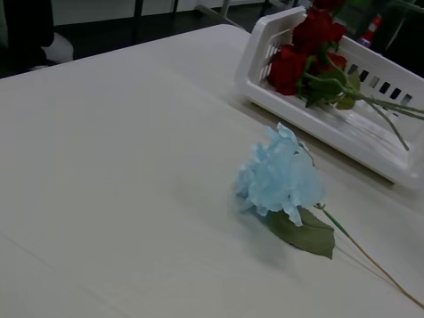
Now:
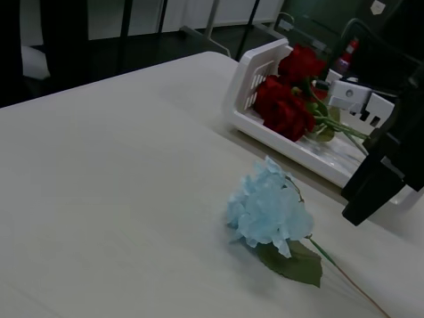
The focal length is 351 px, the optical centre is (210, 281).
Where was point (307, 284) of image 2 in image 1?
[319, 255]
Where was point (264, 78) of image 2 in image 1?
[279, 49]
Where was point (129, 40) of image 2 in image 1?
[143, 20]
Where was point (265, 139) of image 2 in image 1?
[278, 110]
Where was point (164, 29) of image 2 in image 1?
[179, 9]
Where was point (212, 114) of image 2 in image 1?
[224, 86]
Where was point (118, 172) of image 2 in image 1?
[126, 141]
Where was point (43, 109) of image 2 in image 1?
[52, 78]
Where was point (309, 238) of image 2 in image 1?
[322, 208]
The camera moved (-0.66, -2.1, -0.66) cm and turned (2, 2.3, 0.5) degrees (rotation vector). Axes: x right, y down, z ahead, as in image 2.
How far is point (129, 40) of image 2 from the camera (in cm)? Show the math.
In image 1: (143, 20)
Lens distortion: too large to triangulate
Depth ≈ 278.9 cm
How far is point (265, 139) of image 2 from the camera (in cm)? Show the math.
In image 1: (278, 110)
Lens distortion: small
Corrected for the turn = (278, 110) rotated by (-2, -2.3, -0.5) degrees = (261, 125)
Disparity in y = 125 − 139 = -14 px
Pixels from centre = 125 − 281 = -156 px
Depth = (focal length × move down − pixels from centre × move ahead) ÷ disparity = (351 × (-2.1) − (-156) × (-0.66)) ÷ (-14) = (-737.1 − 102.96) ÷ (-14) = -840.06 ÷ (-14) = 60.0 cm
